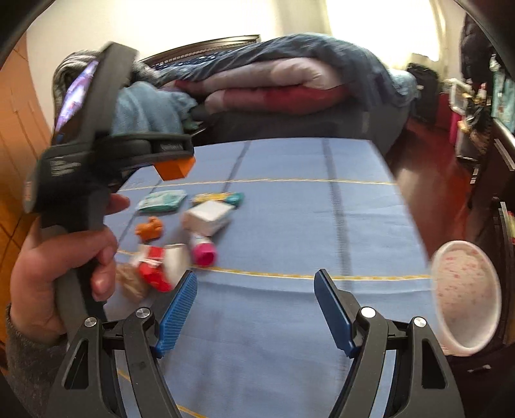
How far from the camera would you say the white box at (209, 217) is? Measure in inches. Roughly 8.5 inches
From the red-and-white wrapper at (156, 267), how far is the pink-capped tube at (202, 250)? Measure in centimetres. Roughly 5.3 centimetres
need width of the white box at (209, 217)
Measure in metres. Roughly 0.054 metres
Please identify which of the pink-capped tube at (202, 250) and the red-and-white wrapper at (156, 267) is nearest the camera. The red-and-white wrapper
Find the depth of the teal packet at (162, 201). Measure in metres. Roughly 0.296 metres
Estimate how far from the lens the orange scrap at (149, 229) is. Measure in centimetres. Roughly 25.1 centimetres
